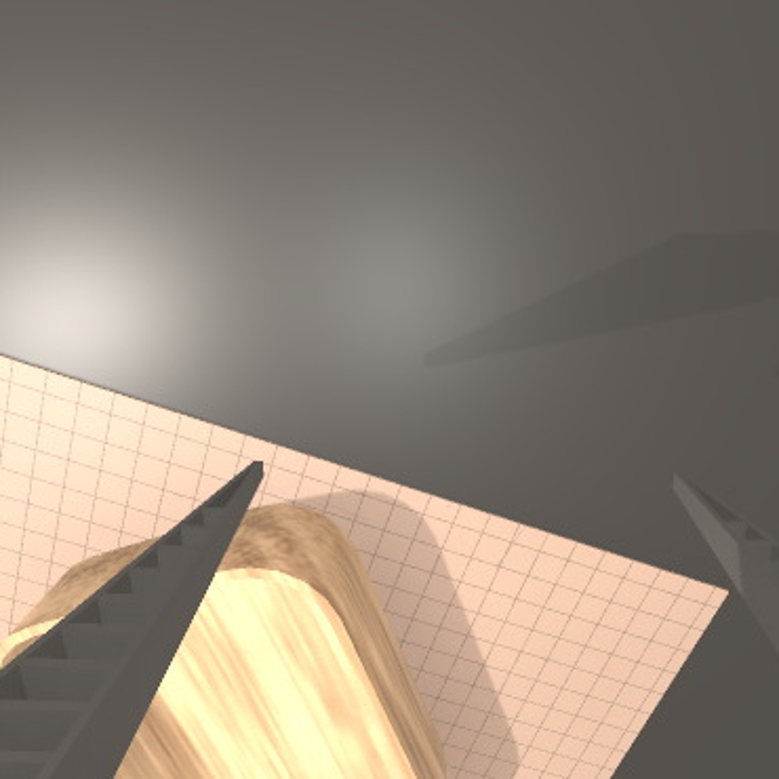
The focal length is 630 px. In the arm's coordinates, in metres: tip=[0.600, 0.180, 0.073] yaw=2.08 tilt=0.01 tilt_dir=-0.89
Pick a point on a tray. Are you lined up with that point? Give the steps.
Tray: pixel (270, 683)
Where the gripper would land: (462, 399)
Gap right in the picture ≈ -0.073 m
Gap up in the picture ≈ -0.125 m
Picture right, in the arm's axes = (cos(yaw), sin(yaw)) = (cos(2.08), sin(2.08)) = (-0.487, 0.873)
Picture up, in the arm's axes = (-sin(yaw), cos(yaw)) = (-0.873, -0.487)
Move = gap right × picture right + gap up × picture up = -0.073 × (-0.487, 0.873) + (-0.125) × (-0.873, -0.487) = (0.145, -0.003) m
Goal = tip + move = (0.600, 0.180) + (0.145, -0.003) = (0.745, 0.177) m
Length of the move = √(0.145² + (-0.003)²) = 0.145 m
Lined up (within 0.02 m)? 0.145 ≥ 0.02, so no
